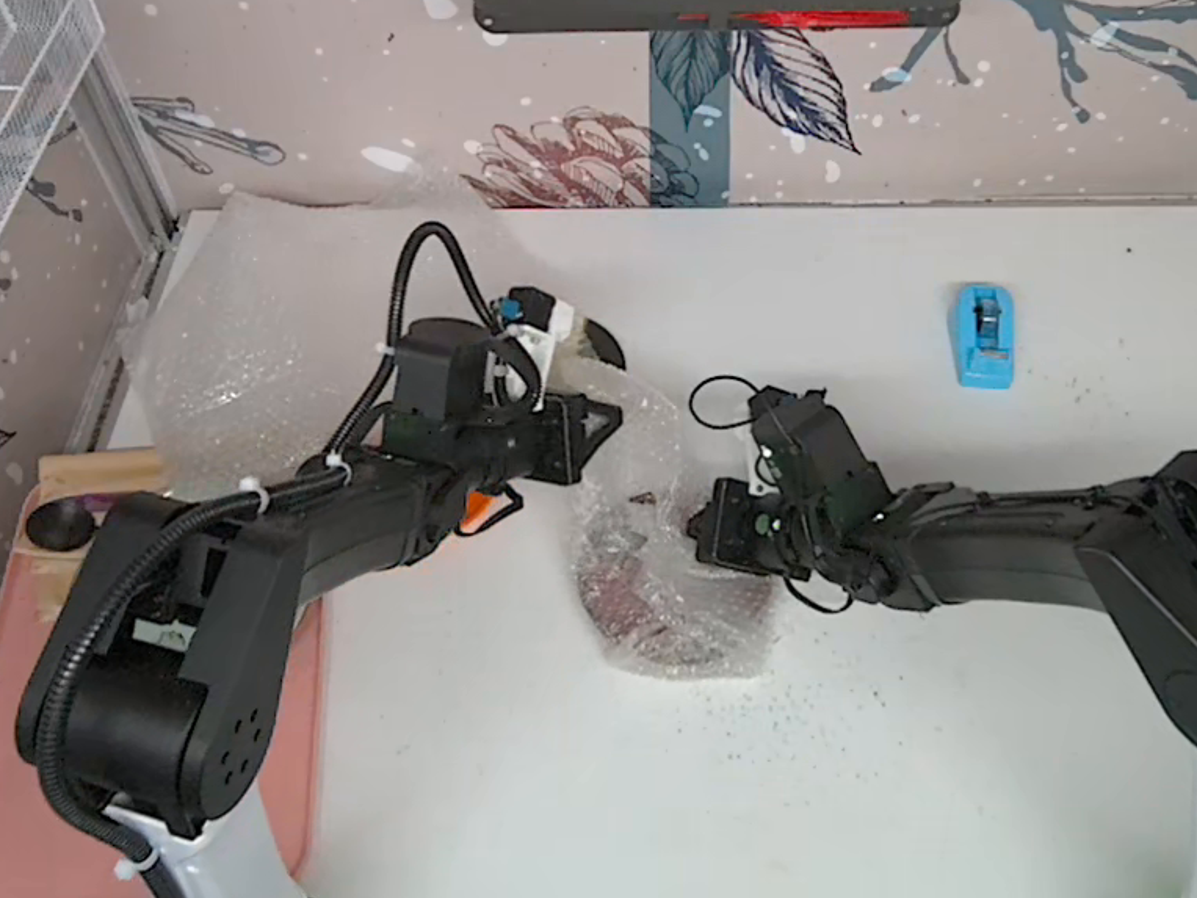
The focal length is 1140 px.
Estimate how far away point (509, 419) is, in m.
0.838
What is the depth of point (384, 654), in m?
0.919
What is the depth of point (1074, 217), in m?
1.246
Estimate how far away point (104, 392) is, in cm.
115.1
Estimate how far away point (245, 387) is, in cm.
101.3
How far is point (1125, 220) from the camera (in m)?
1.224
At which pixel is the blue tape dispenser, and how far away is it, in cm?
(987, 326), 108.1 cm
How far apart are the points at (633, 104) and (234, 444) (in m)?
0.513
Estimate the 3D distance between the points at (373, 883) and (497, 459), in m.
0.323
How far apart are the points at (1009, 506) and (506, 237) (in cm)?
68.9
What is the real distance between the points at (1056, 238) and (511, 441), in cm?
67.6
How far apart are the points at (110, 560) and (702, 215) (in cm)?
82.7
